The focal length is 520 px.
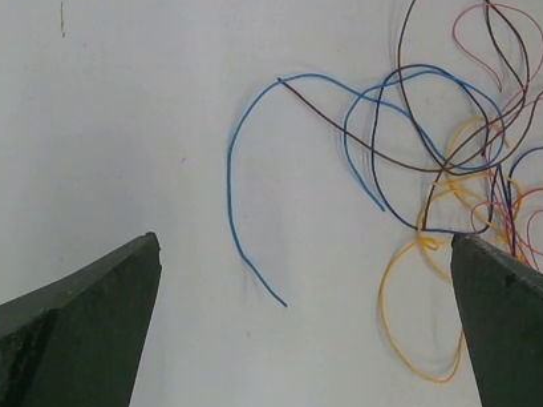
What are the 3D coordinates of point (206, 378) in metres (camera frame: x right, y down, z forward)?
(-0.041, 0.113, 0.343)

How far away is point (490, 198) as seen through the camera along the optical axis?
1.282ft

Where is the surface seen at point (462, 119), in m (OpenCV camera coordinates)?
(0.150, -0.066, 0.395)

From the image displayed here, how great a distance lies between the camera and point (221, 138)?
1.189ft

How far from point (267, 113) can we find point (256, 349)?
0.531 feet

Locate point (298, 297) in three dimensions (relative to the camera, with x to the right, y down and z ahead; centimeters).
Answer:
(1.9, 6.4, 35.9)

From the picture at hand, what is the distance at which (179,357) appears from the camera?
342 millimetres

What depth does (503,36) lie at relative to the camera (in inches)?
16.17

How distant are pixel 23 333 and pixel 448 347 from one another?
34.3cm

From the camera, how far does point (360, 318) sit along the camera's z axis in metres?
0.364

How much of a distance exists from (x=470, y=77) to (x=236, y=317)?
0.847ft

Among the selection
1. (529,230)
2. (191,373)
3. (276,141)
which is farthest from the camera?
(529,230)

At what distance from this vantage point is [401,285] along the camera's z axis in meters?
0.372

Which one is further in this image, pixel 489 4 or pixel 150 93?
pixel 489 4

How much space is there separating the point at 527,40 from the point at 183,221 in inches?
12.48

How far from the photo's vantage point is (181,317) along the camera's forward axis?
0.345 m

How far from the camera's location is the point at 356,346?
0.361m

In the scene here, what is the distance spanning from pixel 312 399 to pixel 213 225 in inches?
5.32

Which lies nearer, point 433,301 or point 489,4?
point 433,301

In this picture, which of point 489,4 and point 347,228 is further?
point 489,4

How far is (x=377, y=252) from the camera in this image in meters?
0.371

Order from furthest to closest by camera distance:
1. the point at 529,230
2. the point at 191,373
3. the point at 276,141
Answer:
the point at 529,230 > the point at 276,141 > the point at 191,373
